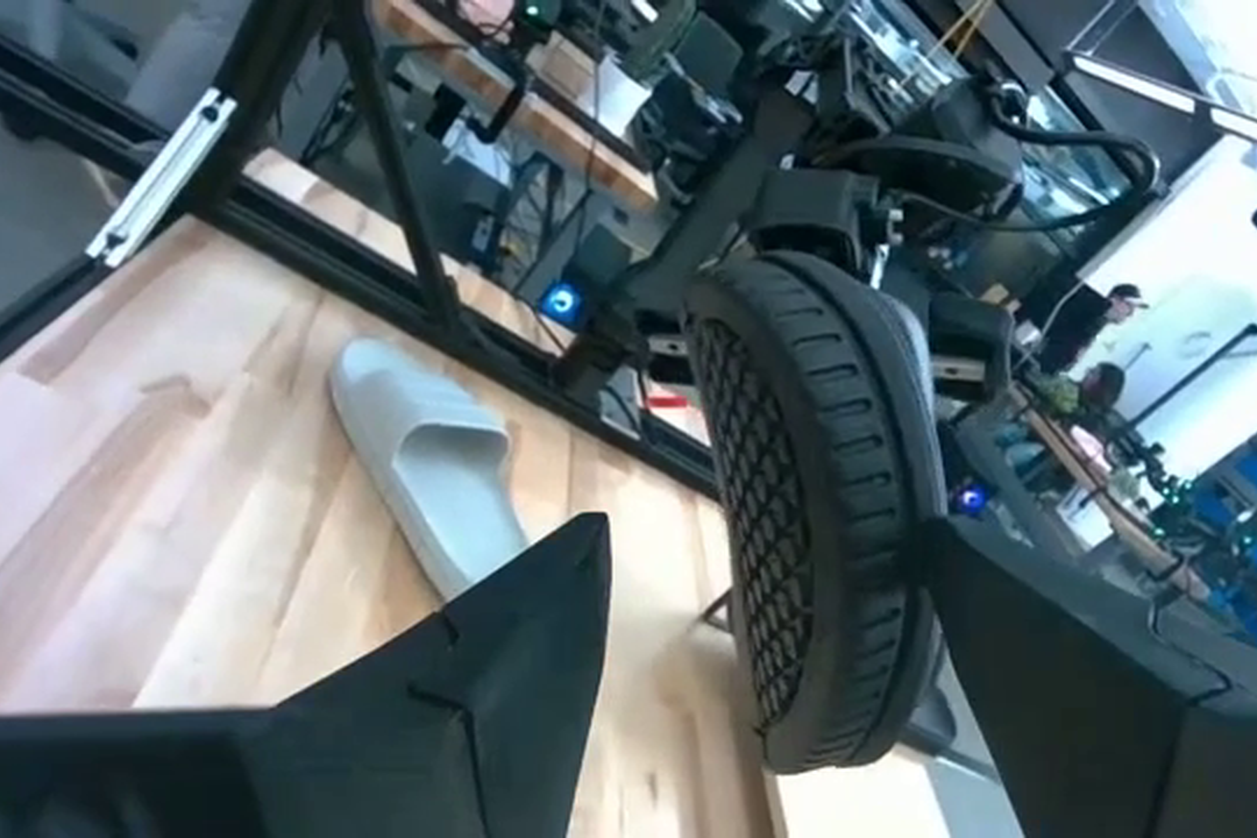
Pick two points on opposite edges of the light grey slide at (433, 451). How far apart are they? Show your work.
Physical span ≈ 10.2 cm
Edges: (377, 484), (498, 415)
Apparent span = sqrt((498 - 377)^2 + (484 - 415)^2) = 139 px
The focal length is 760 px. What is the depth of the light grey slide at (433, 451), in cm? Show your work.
Depth = focal length * physical span / apparent span = 760 * 10.2 / 139 = 55.8 cm
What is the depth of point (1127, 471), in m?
3.69
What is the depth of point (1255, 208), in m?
4.13
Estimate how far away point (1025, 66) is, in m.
4.53
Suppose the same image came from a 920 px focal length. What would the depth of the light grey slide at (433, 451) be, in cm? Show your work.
Depth = focal length * physical span / apparent span = 920 * 10.2 / 139 = 67.5 cm
